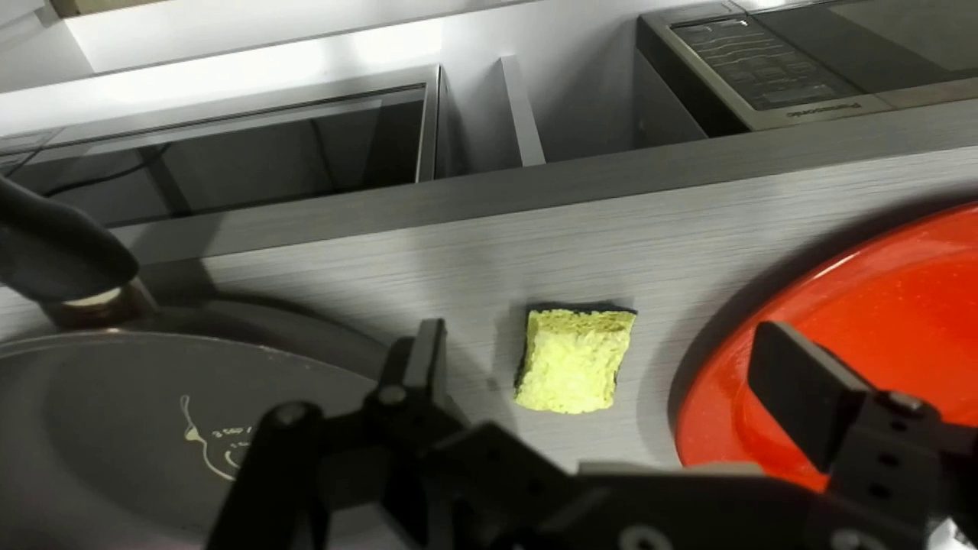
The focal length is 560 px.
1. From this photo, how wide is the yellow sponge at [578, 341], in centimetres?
Approximately 4.9 cm.
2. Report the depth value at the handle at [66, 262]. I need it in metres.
0.188 m, roughly.
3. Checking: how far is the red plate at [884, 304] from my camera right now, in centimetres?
I'd say 28.1 cm.
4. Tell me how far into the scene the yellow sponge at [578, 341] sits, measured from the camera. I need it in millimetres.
Estimated at 272 mm.
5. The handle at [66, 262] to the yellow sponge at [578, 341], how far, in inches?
Straight line: 8.1 in.
